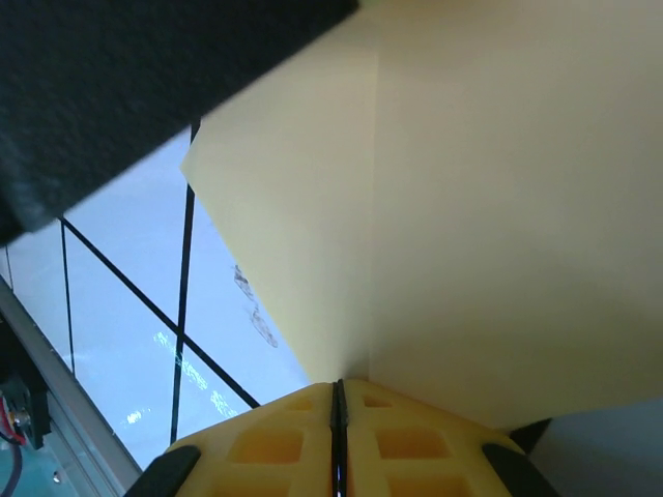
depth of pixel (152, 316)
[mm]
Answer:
150mm.
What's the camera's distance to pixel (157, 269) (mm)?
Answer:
140mm.
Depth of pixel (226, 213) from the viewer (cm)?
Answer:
10.9cm.
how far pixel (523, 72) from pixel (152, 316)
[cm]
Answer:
14.0cm.
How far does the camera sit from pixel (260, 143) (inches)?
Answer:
3.7in.
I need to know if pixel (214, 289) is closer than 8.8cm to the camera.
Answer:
Nope.
